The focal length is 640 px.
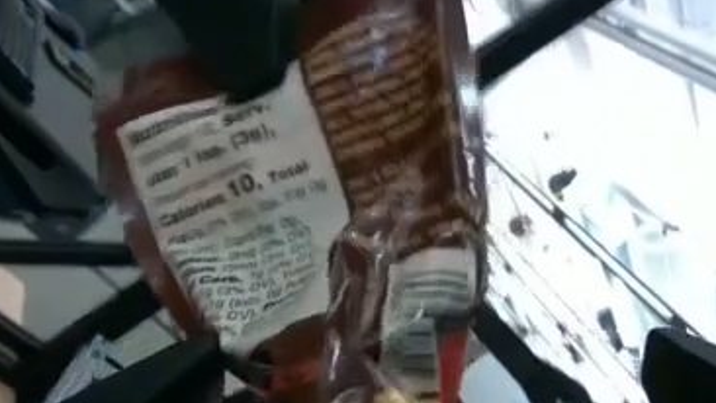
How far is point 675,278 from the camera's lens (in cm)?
411.1

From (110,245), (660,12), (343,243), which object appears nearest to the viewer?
(343,243)

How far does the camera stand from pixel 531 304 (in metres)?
4.79

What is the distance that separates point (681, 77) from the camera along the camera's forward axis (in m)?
3.40

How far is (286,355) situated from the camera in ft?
0.35

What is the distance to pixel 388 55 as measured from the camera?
0.12m

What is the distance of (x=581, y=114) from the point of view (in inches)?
172.16

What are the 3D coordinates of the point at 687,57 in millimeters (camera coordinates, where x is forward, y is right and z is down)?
(3315, 1736, -755)

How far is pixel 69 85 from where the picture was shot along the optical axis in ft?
4.16

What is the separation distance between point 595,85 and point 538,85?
0.45m

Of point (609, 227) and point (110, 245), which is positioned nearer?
point (110, 245)

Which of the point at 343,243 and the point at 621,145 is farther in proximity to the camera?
the point at 621,145

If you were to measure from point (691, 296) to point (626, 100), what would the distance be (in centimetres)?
134.8

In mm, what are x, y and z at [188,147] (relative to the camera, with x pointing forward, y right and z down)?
(117, -31, -10)

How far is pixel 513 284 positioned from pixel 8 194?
3933 millimetres

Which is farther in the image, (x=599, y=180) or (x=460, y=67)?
(x=599, y=180)

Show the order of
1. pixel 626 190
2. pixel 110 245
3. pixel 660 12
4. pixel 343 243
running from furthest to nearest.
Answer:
pixel 626 190 > pixel 660 12 > pixel 110 245 > pixel 343 243

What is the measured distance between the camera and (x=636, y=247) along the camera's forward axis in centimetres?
431.0

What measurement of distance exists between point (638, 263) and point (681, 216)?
513 mm

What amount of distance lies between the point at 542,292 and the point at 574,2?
14.348 feet

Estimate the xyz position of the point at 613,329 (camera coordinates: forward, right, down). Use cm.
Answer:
(436.7, 181.0, 90.7)

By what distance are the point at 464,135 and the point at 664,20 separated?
392.4 cm

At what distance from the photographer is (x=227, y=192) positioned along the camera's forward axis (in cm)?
11.6
